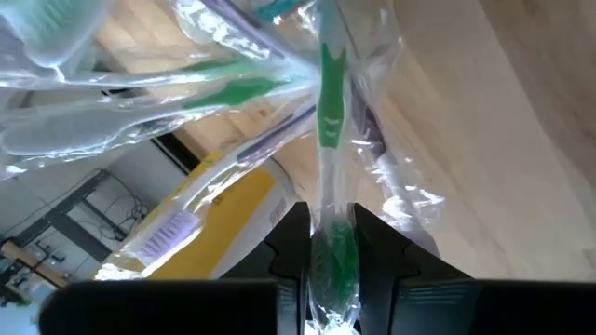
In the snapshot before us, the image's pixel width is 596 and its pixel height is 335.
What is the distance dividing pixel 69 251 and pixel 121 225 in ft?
2.057

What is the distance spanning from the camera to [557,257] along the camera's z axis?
24.8 cm

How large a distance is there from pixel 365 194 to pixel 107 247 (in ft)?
9.388

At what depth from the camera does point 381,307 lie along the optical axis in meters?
0.069

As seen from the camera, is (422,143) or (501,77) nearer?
(501,77)

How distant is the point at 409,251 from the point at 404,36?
6.37 inches

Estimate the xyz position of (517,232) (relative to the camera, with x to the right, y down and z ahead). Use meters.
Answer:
(0.180, 0.052, 0.248)

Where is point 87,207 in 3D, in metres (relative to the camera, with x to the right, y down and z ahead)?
(-1.897, 0.329, 2.663)

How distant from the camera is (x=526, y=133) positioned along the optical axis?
19.6cm

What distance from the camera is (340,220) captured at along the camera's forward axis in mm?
94

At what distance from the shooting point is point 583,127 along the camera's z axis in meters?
0.180

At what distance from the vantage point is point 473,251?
0.283 metres

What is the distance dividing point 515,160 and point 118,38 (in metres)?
0.359

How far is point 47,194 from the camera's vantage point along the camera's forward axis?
314.6 cm

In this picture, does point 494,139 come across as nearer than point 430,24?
No

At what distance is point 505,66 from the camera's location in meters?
0.176

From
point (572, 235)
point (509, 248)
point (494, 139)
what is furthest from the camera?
point (509, 248)

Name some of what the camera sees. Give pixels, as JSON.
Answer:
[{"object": "wrapped green toothbrush", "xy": [327, 102]}]
